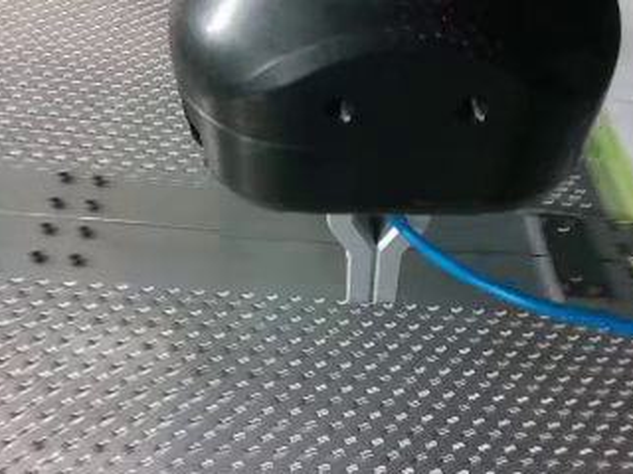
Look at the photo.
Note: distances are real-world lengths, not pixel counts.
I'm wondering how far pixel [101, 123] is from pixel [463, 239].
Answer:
Roughly 373 millimetres.
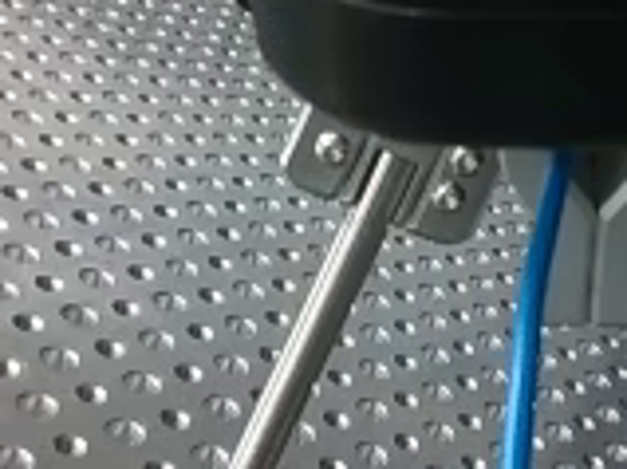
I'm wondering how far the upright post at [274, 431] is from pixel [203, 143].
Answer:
Roughly 241 millimetres.
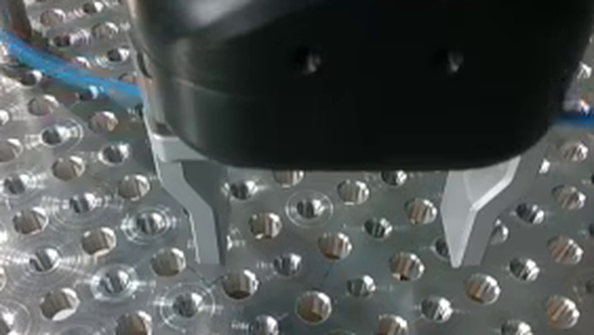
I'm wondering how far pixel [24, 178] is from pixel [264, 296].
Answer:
Roughly 79 millimetres.
